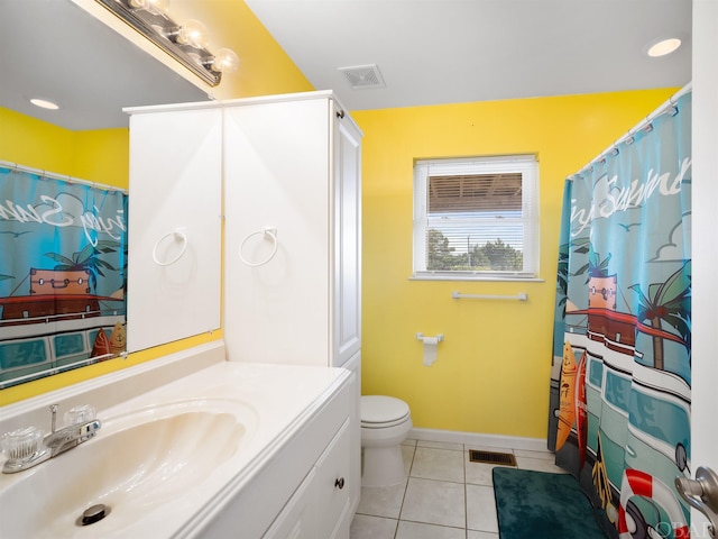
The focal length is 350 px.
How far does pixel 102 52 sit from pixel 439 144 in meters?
2.01

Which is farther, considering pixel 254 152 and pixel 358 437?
pixel 358 437

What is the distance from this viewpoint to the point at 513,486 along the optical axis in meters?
2.01

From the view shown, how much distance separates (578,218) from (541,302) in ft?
1.99

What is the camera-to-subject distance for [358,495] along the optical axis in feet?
5.77

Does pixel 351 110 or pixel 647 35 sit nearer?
pixel 647 35

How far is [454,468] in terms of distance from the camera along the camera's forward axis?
2209 millimetres

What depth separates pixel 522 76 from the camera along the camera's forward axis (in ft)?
7.10

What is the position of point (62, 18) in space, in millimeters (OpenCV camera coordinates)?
(-767, -648, 917)

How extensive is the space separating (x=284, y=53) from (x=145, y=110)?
44.0 inches

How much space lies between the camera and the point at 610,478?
1.64 meters

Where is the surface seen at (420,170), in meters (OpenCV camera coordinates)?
(0.46, -0.74, 2.64)

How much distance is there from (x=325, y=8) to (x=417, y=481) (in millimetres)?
2529

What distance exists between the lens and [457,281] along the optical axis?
250 cm

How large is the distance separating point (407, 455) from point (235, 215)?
75.1 inches

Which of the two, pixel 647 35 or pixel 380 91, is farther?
pixel 380 91

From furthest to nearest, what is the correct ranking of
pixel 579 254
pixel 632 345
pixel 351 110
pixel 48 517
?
pixel 351 110 > pixel 579 254 > pixel 632 345 > pixel 48 517

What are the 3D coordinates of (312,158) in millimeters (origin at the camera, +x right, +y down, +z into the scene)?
(-186, -443, 1422)

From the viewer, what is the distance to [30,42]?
2.72ft

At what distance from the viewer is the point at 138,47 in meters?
1.13

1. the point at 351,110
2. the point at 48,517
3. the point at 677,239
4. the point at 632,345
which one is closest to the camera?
the point at 48,517

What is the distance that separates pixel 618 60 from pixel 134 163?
2461 mm

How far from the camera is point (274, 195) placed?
145 cm
